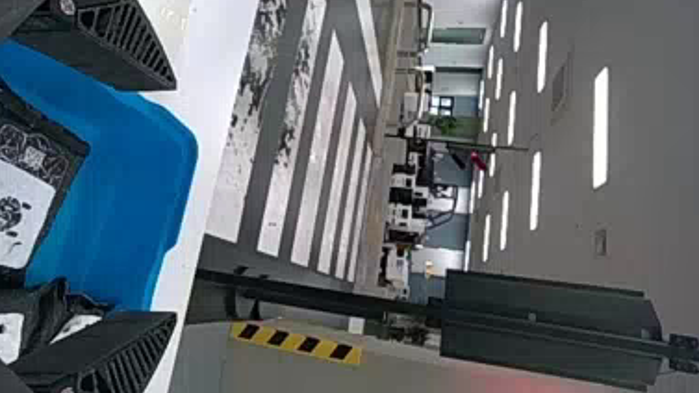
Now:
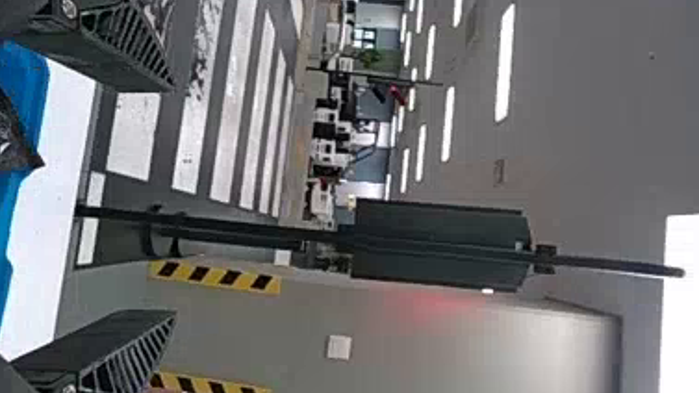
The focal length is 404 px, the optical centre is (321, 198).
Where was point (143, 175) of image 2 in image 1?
[233, 237]
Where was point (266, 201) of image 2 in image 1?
[342, 266]
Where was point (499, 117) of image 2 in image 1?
[597, 183]
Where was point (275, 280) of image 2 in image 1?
[355, 351]
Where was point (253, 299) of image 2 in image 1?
[331, 368]
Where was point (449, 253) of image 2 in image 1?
[558, 336]
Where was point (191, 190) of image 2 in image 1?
[274, 252]
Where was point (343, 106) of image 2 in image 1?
[420, 171]
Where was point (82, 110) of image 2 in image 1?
[209, 183]
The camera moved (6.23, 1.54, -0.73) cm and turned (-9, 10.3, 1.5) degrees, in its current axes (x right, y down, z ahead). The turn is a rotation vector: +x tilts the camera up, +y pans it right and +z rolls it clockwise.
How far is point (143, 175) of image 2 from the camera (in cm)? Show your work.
In image 1: (233, 237)
Lens distortion: small
Corrected for the turn = (233, 237) rotated by (9, -10.3, -1.5) degrees = (154, 177)
Shift in x = 154 - 143 = 11 px
Pixels from centre = 154 - 321 = -167 px
Depth = (focal length · move right - pixels from centre · move ahead) / shift = (404 · 6.23 - (-167) · (-0.73)) / 11 = (2516.92 - 121.91) / 11 = 2395.01 / 11 = 217.7 cm
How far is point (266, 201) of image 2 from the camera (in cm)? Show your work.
In image 1: (342, 266)
Lens distortion: small
Corrected for the turn = (342, 266) rotated by (9, -10.3, -1.5) degrees = (270, 202)
Shift in x = 270 - 266 = 4 px, too small to triangulate
Estimated depth ≈ 554.4 cm
